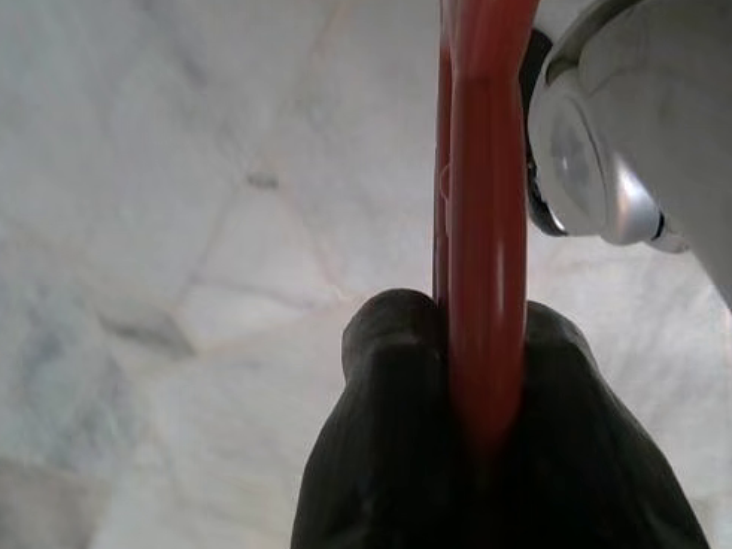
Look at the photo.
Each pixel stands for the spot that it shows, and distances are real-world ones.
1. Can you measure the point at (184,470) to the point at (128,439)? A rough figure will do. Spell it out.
Eight centimetres
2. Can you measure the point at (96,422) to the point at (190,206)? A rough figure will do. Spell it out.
Thirty-five centimetres
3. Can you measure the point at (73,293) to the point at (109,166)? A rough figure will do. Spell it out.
Seventeen centimetres
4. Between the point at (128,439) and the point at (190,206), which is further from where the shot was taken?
The point at (128,439)
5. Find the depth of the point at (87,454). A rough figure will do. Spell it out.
Eighty-six centimetres
